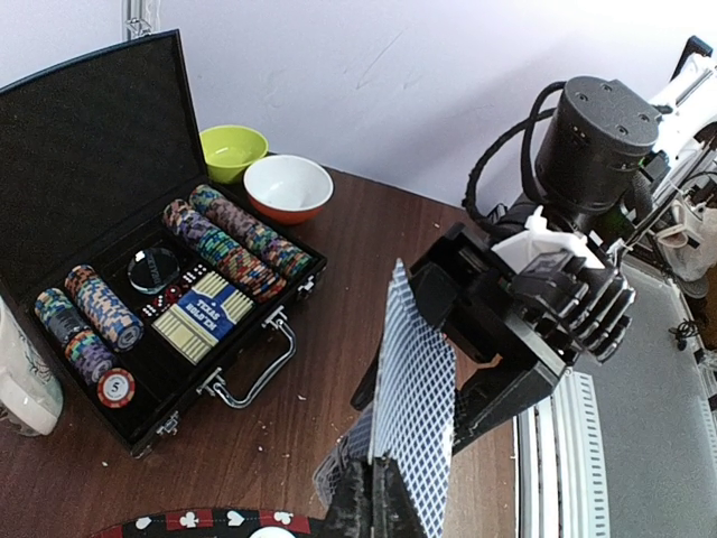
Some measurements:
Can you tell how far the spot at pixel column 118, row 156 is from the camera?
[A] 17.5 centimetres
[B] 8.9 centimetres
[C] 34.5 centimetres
C
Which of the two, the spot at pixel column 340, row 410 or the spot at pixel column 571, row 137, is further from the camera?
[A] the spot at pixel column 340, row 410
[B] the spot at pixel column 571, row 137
A
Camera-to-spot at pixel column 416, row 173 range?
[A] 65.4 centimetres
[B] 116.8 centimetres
A
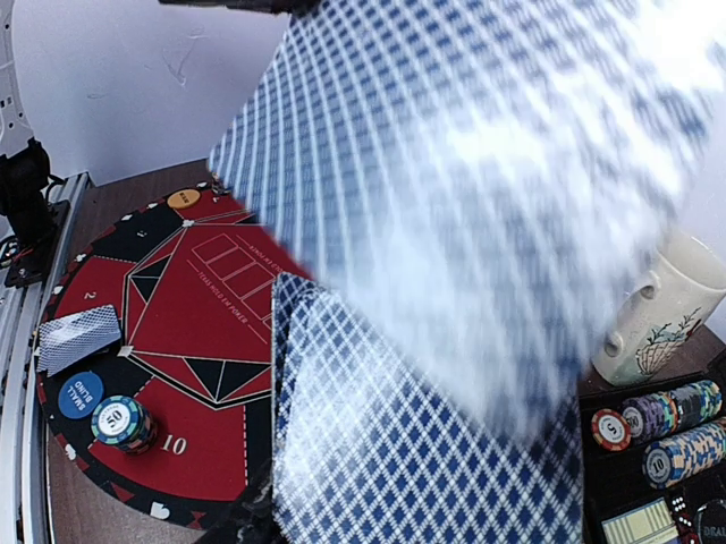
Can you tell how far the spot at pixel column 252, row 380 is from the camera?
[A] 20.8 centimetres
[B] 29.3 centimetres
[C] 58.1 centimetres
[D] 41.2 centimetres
B
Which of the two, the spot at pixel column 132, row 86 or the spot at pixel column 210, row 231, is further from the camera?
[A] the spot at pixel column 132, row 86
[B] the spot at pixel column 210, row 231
A
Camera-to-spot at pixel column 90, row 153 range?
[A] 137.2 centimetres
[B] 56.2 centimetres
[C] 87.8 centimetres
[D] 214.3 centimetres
B
